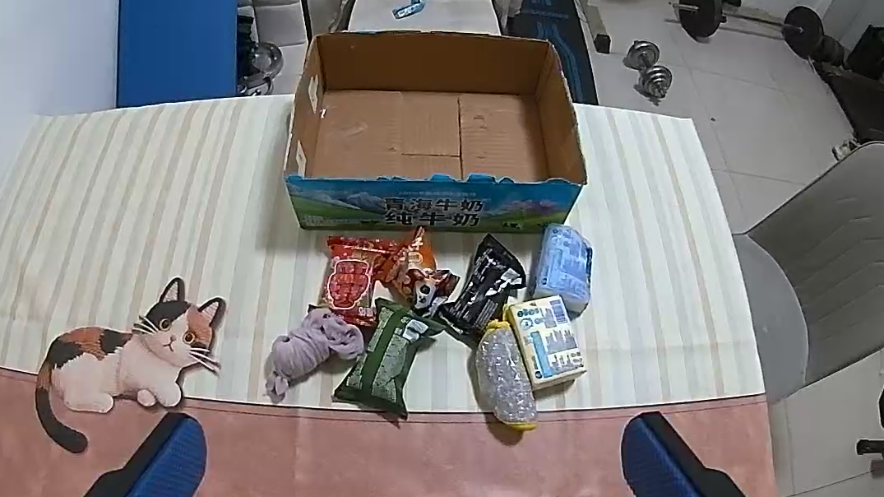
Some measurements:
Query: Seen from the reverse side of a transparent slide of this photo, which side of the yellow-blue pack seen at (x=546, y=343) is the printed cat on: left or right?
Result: Right.
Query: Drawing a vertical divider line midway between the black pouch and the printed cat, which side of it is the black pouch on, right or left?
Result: Right.
